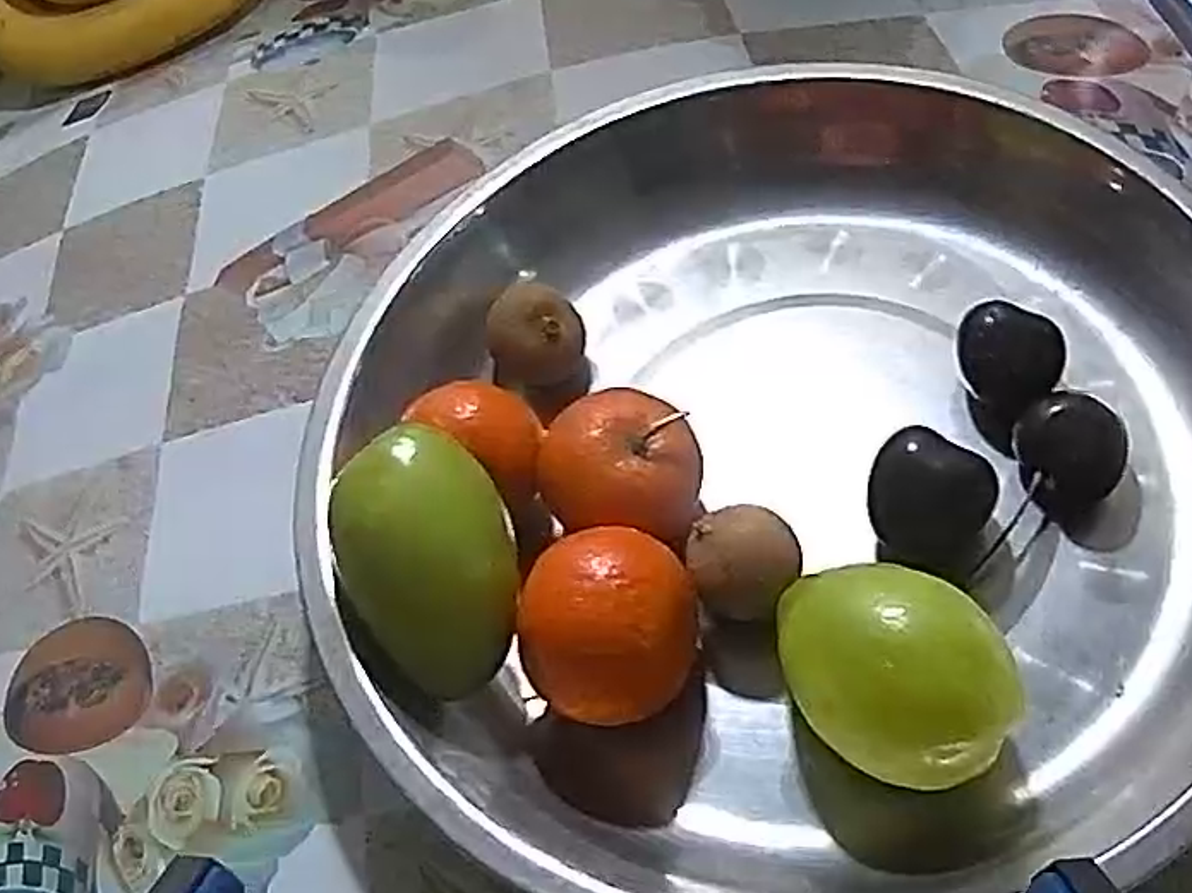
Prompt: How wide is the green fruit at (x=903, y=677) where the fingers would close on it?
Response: Best guess: 39 millimetres.

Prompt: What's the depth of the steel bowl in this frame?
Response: I'd estimate 275 millimetres.

